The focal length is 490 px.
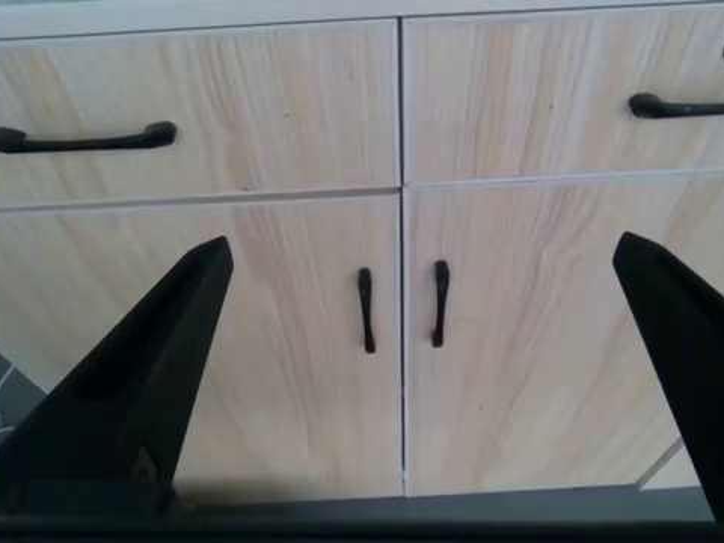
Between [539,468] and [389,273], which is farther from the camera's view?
[539,468]

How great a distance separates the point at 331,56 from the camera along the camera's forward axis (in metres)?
0.316

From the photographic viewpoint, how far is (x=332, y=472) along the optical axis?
3.158 feet

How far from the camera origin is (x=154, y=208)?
0.412 metres

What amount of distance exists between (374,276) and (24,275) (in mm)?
324

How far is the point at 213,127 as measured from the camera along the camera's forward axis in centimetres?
35.3

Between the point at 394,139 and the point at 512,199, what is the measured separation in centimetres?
12.5

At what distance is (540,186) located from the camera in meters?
0.412

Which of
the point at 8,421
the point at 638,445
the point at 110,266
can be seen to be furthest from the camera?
the point at 8,421

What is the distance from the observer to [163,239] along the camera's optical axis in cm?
44.0

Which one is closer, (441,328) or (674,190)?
(674,190)

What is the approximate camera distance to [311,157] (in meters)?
0.376

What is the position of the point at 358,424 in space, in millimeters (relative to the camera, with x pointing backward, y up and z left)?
(-780, -239, 4)

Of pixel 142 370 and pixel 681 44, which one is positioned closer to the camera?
pixel 142 370

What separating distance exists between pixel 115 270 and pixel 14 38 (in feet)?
0.710

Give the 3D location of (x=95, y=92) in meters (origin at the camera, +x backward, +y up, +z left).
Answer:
(-0.331, 0.116, 0.172)

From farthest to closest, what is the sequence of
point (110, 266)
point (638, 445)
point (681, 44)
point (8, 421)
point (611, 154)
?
point (8, 421) > point (638, 445) > point (110, 266) > point (611, 154) > point (681, 44)

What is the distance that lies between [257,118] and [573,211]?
0.936 ft

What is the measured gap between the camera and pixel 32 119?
346 millimetres

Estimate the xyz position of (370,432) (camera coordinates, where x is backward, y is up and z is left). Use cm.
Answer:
(-80.4, -25.9, -1.6)

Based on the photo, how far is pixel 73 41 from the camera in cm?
30.7

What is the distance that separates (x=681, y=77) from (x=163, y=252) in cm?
43.9

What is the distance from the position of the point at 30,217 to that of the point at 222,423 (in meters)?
0.439
